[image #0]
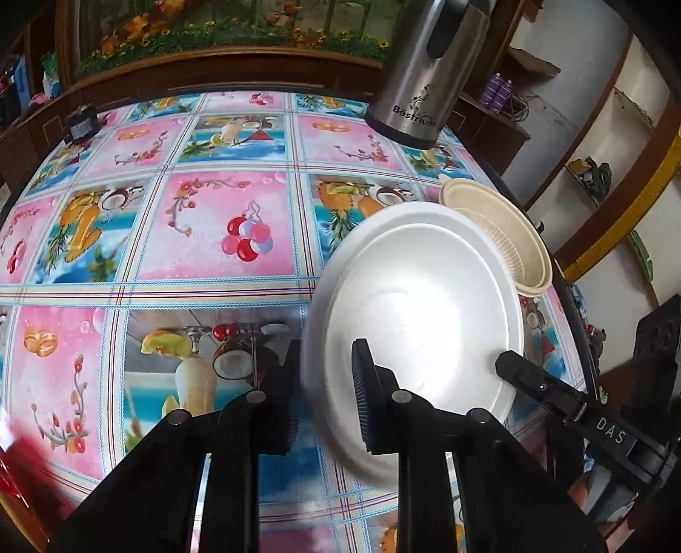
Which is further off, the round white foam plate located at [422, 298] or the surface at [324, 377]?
round white foam plate located at [422, 298]
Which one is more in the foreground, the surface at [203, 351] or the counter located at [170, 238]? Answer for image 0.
surface at [203, 351]
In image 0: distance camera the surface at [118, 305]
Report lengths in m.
0.145
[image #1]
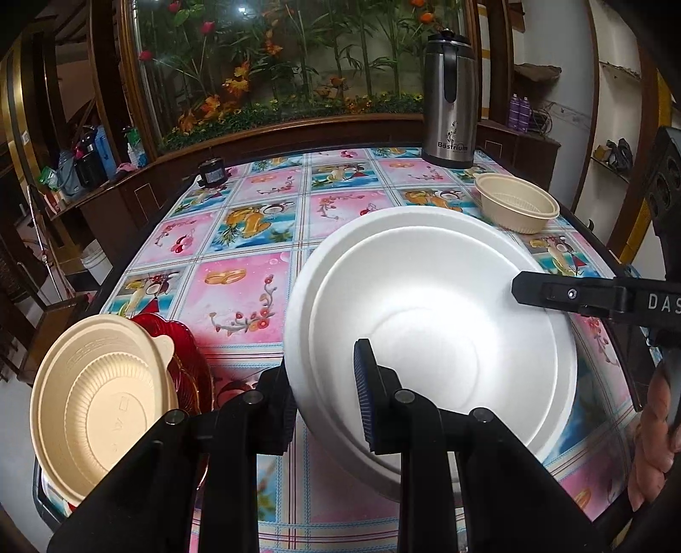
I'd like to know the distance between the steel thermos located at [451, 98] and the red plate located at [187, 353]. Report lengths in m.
0.561
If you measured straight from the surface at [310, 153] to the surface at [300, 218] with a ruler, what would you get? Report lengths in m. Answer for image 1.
0.315
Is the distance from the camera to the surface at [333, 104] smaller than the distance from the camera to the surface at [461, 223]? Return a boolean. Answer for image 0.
false
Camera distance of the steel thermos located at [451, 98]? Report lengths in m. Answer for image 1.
0.369
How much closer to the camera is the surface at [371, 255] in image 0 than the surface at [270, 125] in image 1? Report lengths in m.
0.982
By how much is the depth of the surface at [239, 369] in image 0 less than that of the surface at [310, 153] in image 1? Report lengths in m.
0.449
